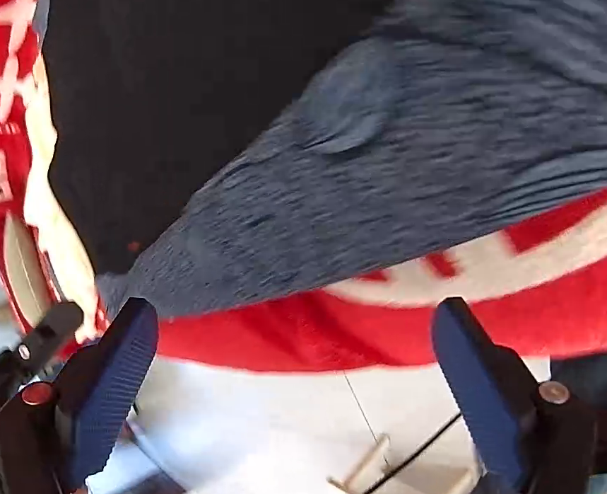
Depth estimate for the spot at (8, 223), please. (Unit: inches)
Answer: about 45.4 in
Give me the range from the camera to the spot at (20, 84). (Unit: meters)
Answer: about 0.616 m
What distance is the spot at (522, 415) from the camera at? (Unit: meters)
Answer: about 0.068 m
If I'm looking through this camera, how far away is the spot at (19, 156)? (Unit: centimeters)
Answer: about 92.8 cm
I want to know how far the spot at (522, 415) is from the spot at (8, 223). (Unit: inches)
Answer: about 57.5 in
